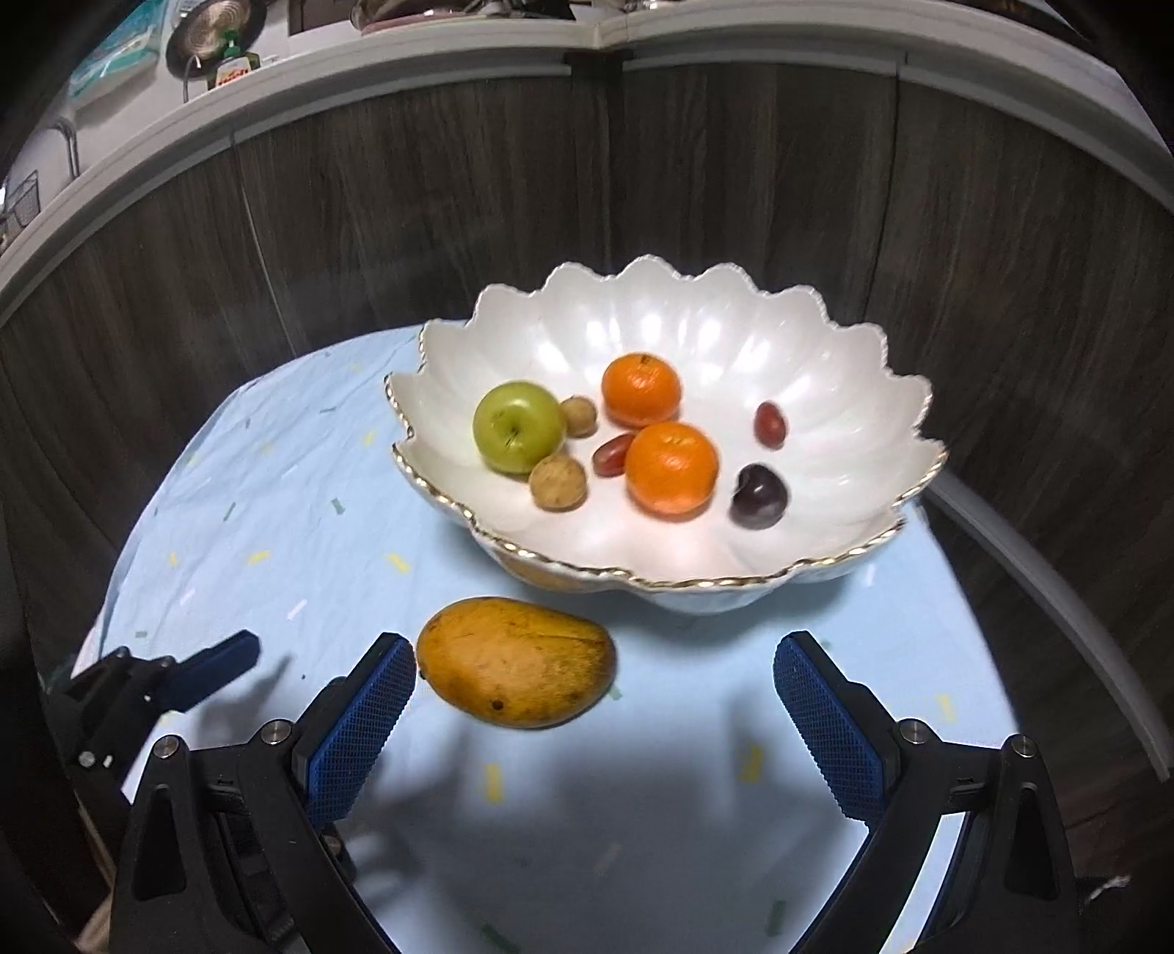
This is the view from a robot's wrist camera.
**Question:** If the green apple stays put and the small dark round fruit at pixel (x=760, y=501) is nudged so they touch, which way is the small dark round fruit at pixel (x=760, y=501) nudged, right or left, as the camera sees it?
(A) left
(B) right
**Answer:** A

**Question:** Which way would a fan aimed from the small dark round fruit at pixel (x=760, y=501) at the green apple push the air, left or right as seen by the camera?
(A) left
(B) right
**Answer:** A

